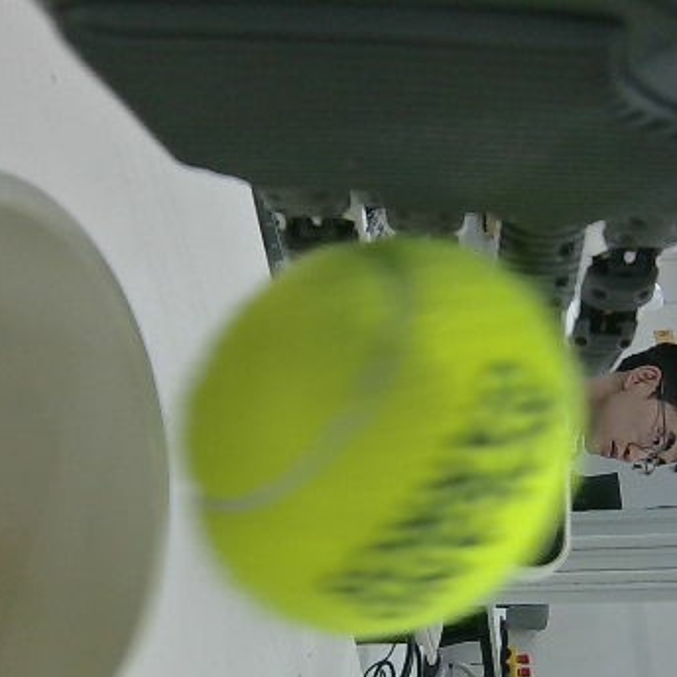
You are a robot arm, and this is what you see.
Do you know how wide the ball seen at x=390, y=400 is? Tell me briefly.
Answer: The physical width of the ball seen at x=390, y=400 comes out to 5.4 cm.
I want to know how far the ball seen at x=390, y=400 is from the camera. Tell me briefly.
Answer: The camera sees the ball seen at x=390, y=400 at a depth of 11.0 cm.
